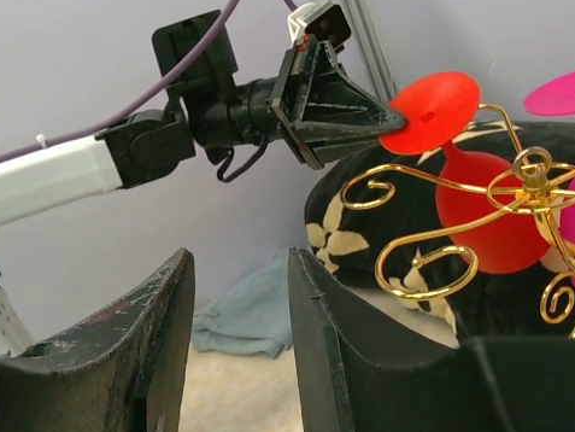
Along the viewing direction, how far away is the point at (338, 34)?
17.6 in
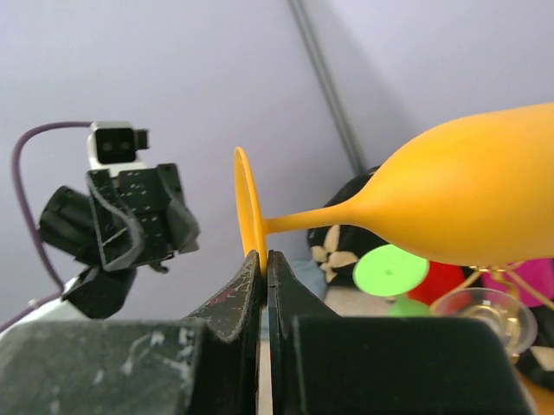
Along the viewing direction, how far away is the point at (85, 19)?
26.2 in
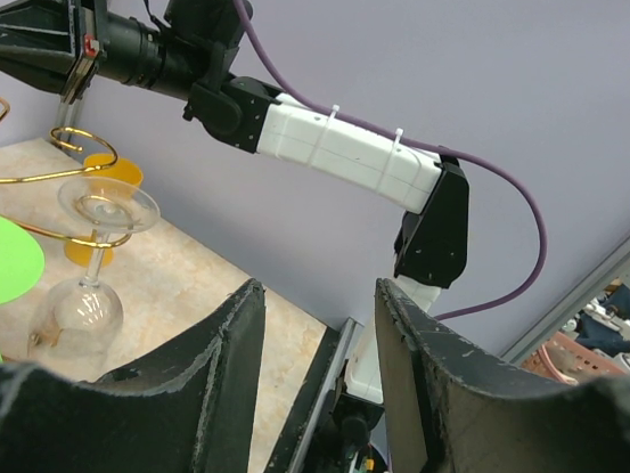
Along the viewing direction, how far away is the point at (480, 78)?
27.2 in
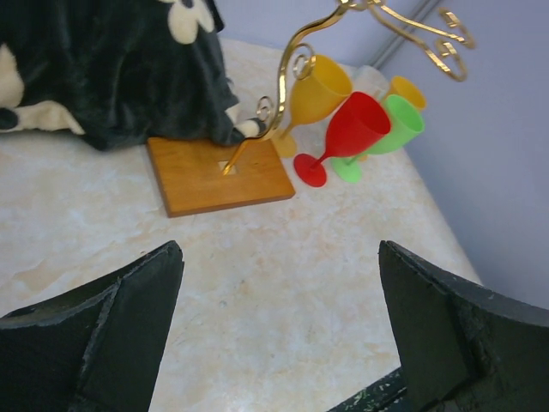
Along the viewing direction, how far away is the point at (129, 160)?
18.0 in
